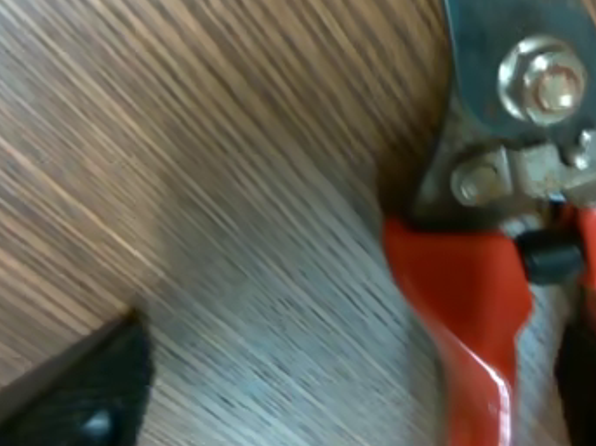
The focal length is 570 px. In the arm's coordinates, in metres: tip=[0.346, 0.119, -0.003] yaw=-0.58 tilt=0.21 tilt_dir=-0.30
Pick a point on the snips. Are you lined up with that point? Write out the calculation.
Snips: at (541, 160)
Going straight down, the gripper lands at: (342, 304)
Offset right in the picture ≈ 0.032 m
Offset up in the picture ≈ 0.030 m
Picture right, in the arm's axes = (cos(yaw), sin(yaw)) = (cos(-0.58), sin(-0.58)) = (0.836, -0.548)
Picture up, in the arm's axes = (-sin(yaw), cos(yaw)) = (0.548, 0.836)
Move = offset right × picture right + offset up × picture up = 0.032 × (0.836, -0.548) + 0.030 × (0.548, 0.836) = (0.043, 0.008) m
Target = tip + move = (0.346, 0.119) + (0.043, 0.008) = (0.389, 0.127) m
Length of the move = √(0.043² + 0.008²) = 0.044 m
Lined up (within 0.02 m)? 0.044 ≥ 0.02, so no
